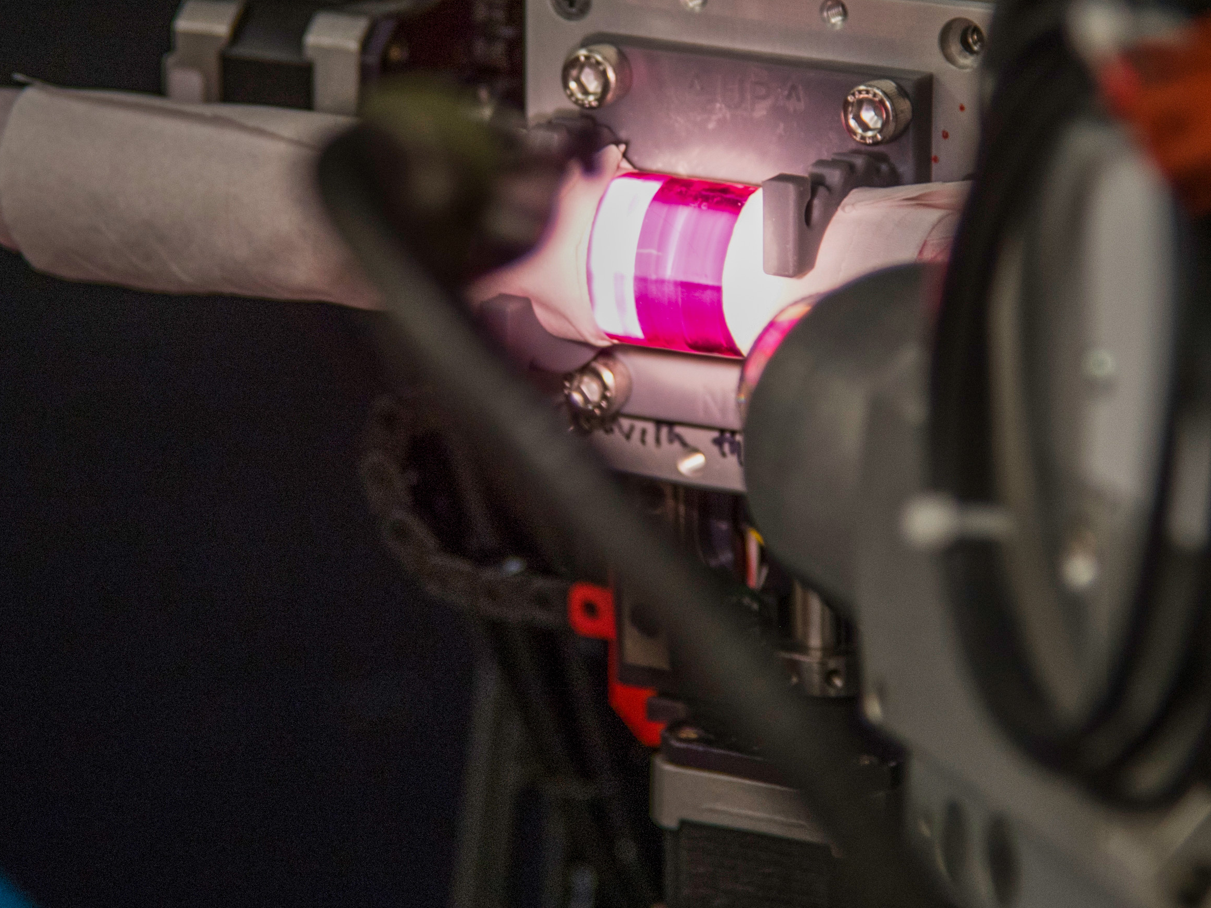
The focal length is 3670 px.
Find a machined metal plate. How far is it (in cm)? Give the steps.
Location: (767, 41)
Endpoints: (525, 13), (980, 79)
Size in the image = sqrt((980 - 525)^2 + (79 - 13)^2) = 460 px
True size: about 11.6 cm
Depth = focal length * true size / size in the image = 3670 * 11.6 / 460 = 92.5 cm
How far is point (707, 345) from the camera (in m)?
0.908
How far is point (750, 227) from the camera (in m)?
0.894
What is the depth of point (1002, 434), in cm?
69.7
